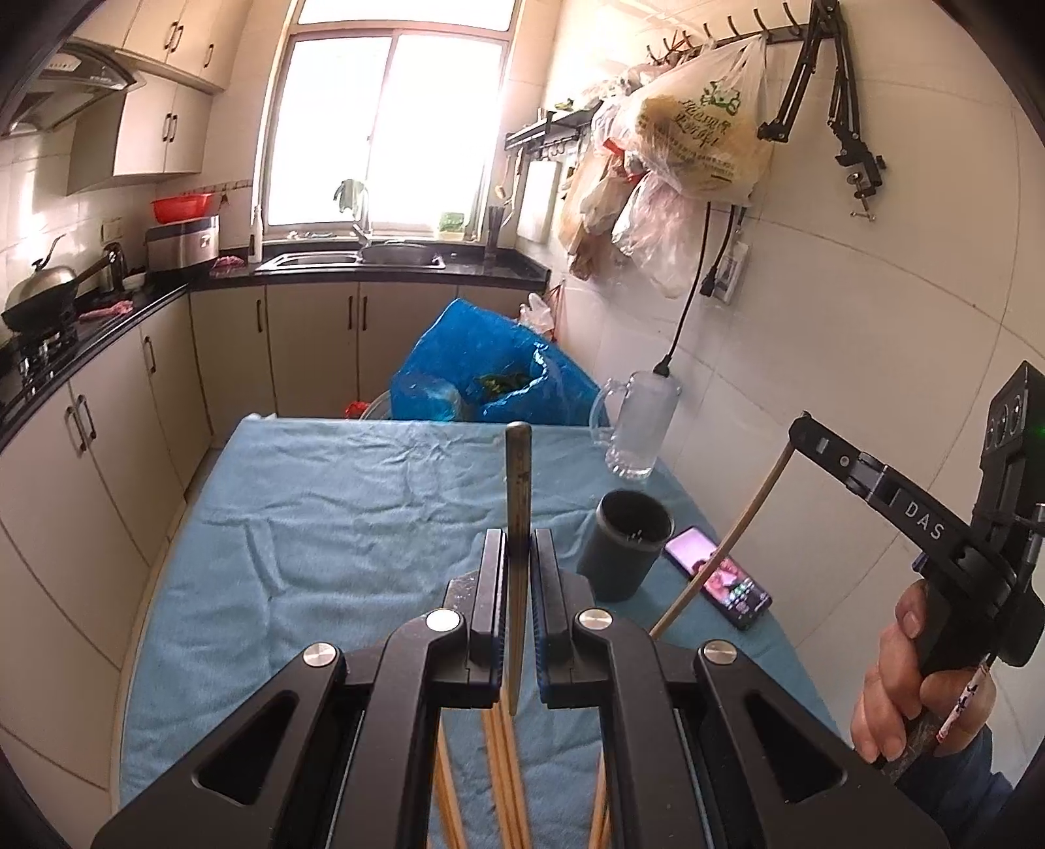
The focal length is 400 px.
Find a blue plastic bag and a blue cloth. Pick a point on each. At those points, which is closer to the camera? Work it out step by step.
Blue plastic bag: at (473, 343), depth ≈ 86.5 cm
Blue cloth: at (332, 531), depth ≈ 41.4 cm
Compare the depths: 41.4 < 86.5
Closer to the camera: blue cloth
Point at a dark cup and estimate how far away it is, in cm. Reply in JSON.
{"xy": [618, 573], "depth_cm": 38.2}
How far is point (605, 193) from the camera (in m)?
0.856
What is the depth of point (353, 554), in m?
0.398
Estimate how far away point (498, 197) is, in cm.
165.2
